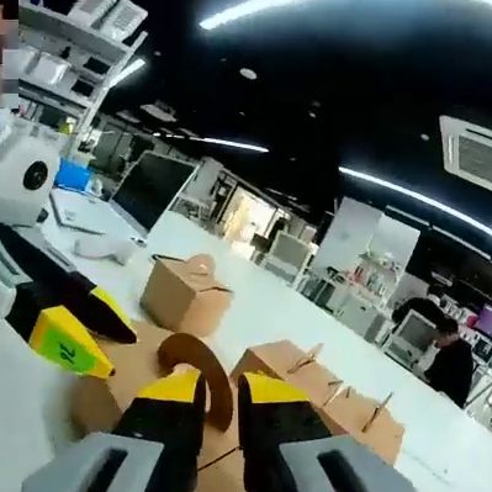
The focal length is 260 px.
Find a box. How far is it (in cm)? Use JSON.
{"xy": [184, 299], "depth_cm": 33.9}
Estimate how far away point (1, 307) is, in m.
0.10
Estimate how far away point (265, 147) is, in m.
4.64
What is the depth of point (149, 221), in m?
0.70
